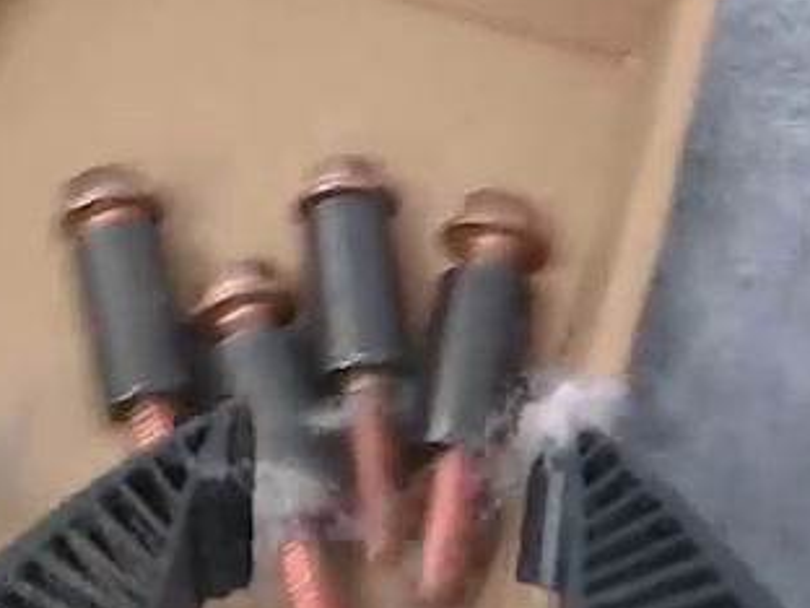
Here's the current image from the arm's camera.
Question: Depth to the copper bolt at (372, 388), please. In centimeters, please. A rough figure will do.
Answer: 20 centimeters.

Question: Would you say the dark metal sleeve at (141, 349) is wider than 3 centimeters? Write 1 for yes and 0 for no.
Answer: 0

